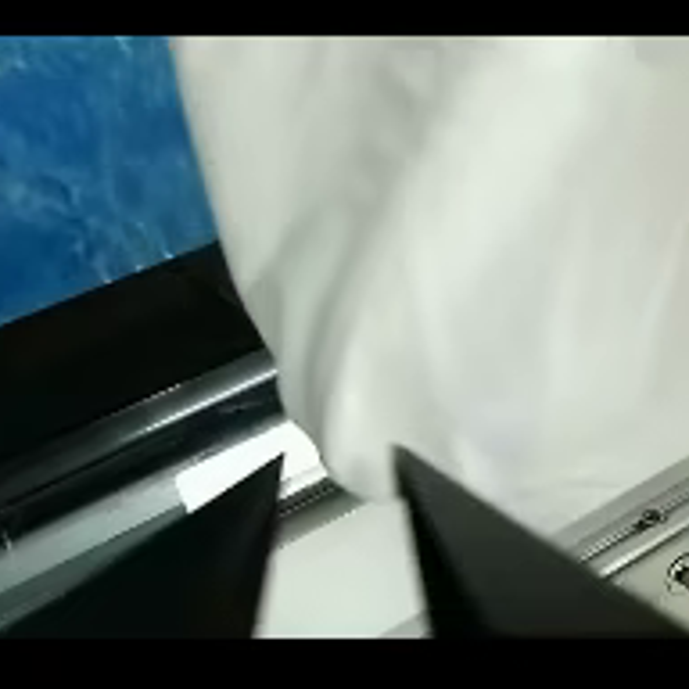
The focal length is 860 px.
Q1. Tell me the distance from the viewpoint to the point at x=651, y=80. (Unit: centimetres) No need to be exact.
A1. ~32 centimetres.

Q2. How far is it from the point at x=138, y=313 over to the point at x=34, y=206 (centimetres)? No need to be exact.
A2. ~4 centimetres.

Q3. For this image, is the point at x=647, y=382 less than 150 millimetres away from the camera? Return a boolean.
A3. False

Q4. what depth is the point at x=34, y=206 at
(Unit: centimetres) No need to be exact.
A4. ~24 centimetres.

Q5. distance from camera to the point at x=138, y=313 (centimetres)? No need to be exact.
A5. ~26 centimetres.

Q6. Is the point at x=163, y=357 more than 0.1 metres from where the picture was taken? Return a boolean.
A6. True

